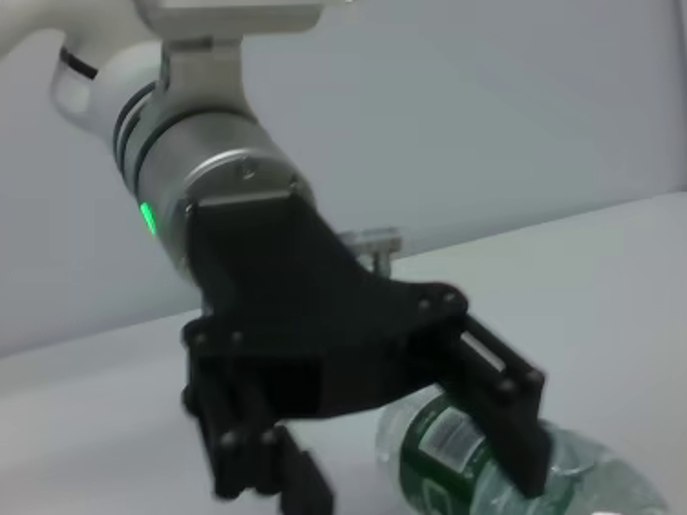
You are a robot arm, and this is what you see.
Query: What's the camera depth reading for the spot at pixel 443,251?
a. 40.2 cm b. 87.9 cm c. 18.4 cm
Result: b.
Query: What's the camera depth reading for the spot at pixel 48,435?
a. 134.5 cm b. 32.3 cm c. 66.0 cm
Result: c.
Query: What's the camera depth reading for the spot at pixel 362,428?
a. 16.2 cm b. 113.3 cm c. 31.0 cm d. 59.3 cm
Result: d.
Query: What's the camera depth reading for the spot at pixel 395,273?
a. 84.4 cm b. 43.9 cm
Result: a.
